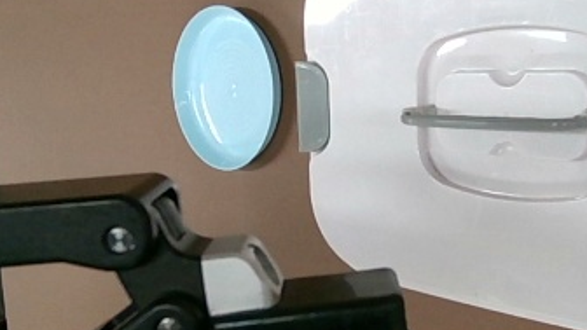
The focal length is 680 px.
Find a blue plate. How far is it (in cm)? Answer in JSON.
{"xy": [224, 68], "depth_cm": 77.2}
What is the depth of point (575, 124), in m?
0.361
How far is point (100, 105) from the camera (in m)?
0.979
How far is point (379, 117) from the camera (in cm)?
44.8
